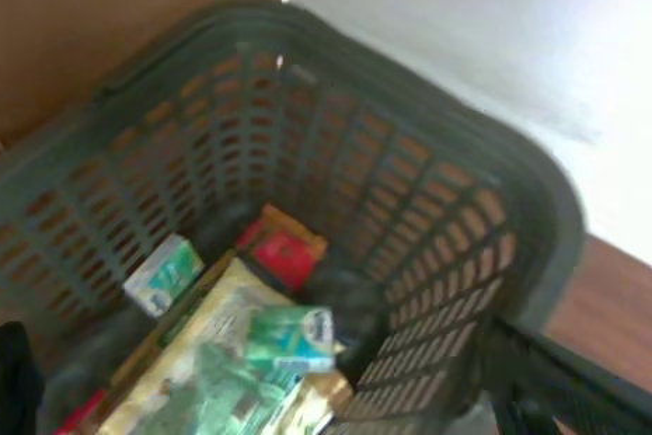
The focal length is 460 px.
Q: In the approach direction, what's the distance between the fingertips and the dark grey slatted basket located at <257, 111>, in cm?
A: 33.9 cm
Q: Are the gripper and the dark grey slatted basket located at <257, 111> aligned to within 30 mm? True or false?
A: False
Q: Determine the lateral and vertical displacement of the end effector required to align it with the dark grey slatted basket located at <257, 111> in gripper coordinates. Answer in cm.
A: 0.3 cm to the left / 5.5 cm down
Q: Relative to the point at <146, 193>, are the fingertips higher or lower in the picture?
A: Lower
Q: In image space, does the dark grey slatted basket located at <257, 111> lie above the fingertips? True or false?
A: True
